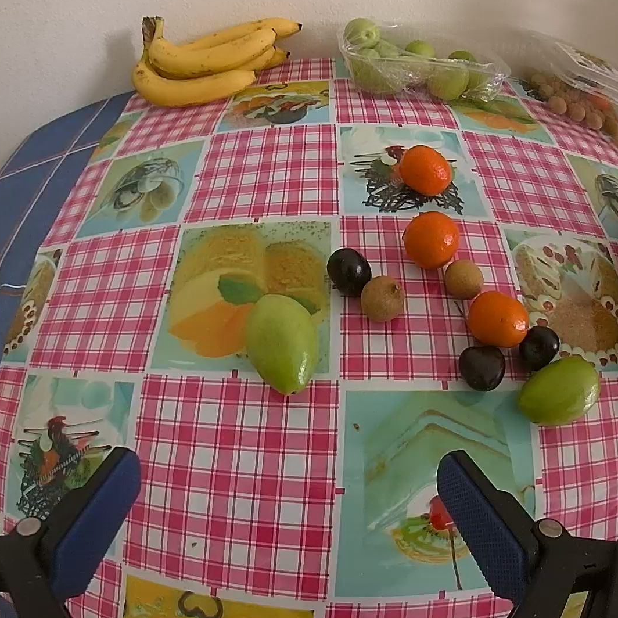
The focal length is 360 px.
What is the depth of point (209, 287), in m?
0.24
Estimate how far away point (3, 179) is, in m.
0.40
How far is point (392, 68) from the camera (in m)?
0.26
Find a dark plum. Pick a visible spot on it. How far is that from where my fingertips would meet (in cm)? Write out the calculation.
Where the fingertips would meet: pixel (285, 438), depth ≈ 13.1 cm
Dark plum: pixel (349, 270), depth ≈ 20.0 cm
Forward = object depth - fingertip depth = 20.0 - 13.1 = 6.9 cm
Right of the fingertips ≈ 3.7 cm
Down from the fingertips ≈ -7.7 cm
Total distance = √(forward² + right² + down²) = √(6.9² + 3.7² + (-7.7)²) = 11.0 cm
